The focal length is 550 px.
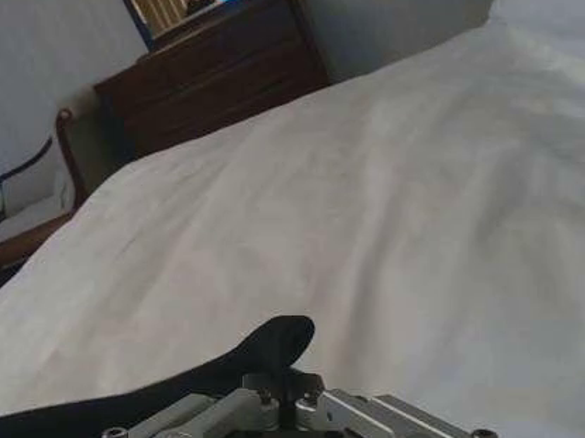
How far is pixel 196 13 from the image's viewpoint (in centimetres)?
317.6

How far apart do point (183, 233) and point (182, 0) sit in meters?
2.713

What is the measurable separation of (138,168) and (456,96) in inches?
36.30

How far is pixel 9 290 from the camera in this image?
37.82 inches

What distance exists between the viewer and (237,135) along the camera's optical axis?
1.255m

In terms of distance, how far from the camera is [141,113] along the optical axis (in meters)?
2.943

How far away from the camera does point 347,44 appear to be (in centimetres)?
321.7

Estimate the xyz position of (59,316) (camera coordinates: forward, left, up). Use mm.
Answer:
(690, 302, -126)

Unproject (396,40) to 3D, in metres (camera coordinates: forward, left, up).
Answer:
(3.196, -0.577, 0.996)

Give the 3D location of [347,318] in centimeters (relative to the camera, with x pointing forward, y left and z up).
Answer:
(43.6, -4.3, -7.9)

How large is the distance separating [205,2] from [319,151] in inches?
102.47

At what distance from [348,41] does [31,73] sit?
194.9cm

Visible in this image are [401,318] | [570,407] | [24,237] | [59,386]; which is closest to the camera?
[570,407]

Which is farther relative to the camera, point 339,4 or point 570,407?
point 339,4

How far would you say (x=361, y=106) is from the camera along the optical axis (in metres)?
1.034

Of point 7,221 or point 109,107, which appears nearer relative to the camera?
point 109,107

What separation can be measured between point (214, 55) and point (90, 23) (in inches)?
38.47

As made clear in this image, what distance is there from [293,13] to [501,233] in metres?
2.475

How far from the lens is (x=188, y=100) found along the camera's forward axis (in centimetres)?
289.7

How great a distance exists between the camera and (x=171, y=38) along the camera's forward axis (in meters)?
3.192

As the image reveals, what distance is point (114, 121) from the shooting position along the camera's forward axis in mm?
2990

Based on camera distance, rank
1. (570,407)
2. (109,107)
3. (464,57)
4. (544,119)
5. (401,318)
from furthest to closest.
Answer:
(109,107) → (464,57) → (544,119) → (401,318) → (570,407)

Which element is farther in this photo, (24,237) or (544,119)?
(24,237)
